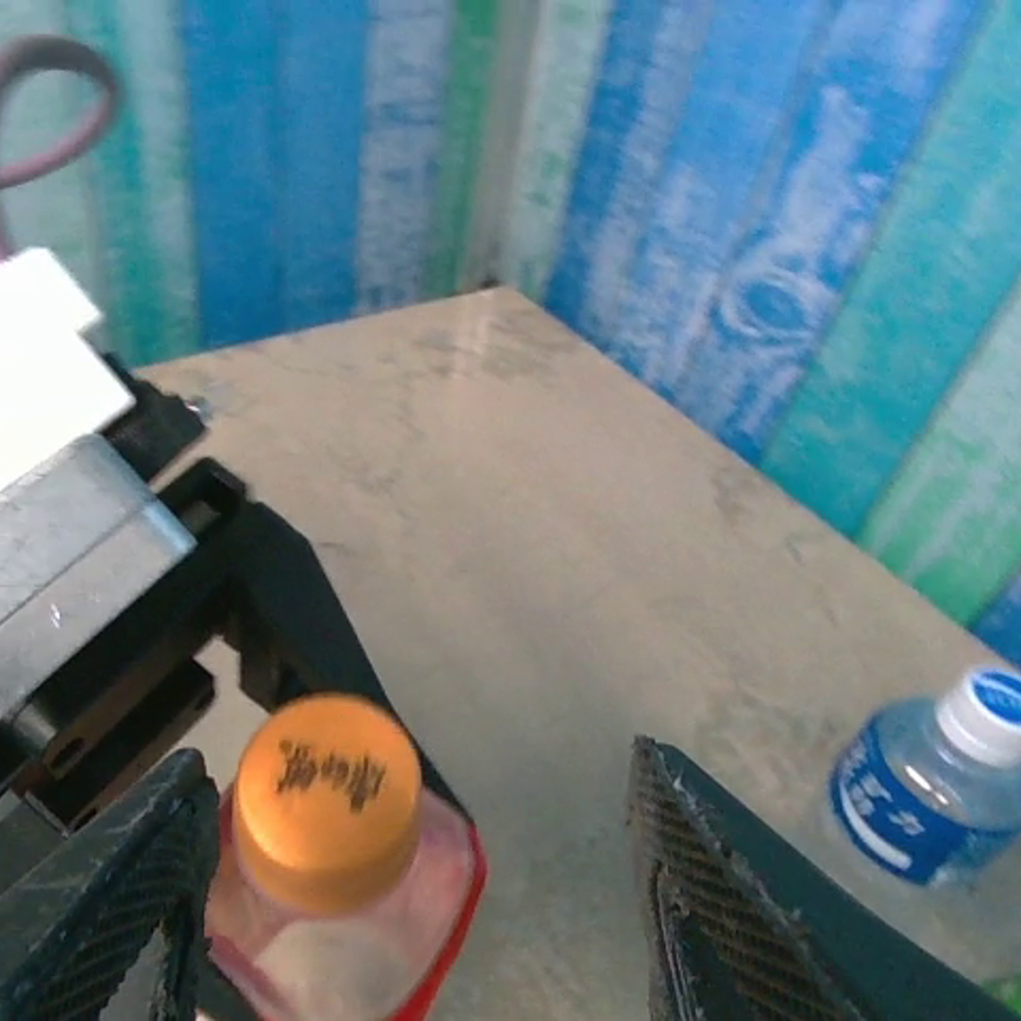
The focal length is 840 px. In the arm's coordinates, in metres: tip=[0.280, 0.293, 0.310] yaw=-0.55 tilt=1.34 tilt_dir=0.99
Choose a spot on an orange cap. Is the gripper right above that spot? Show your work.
Orange cap: at (326, 802)
Going straight down, the gripper lands at: (376, 1008)
Error right in the picture ≈ -0.011 m
Error up in the picture ≈ 0.014 m
Picture right, in the arm's axes = (cos(yaw), sin(yaw)) = (cos(-0.55), sin(-0.55)) = (0.853, -0.523)
Picture up, in the arm's axes = (-sin(yaw), cos(yaw)) = (0.523, 0.853)
Move = error right · picture right + error up · picture up = -0.011 · (0.853, -0.523) + 0.014 · (0.523, 0.853) = (-0.002, 0.018) m
Goal = tip + move = (0.280, 0.293) + (-0.002, 0.018) = (0.278, 0.311) m
Distance to move = √((-0.002)² + 0.018²) = 0.018 m
Lined up (within 0.02 m)? 0.018 < 0.02, so yes
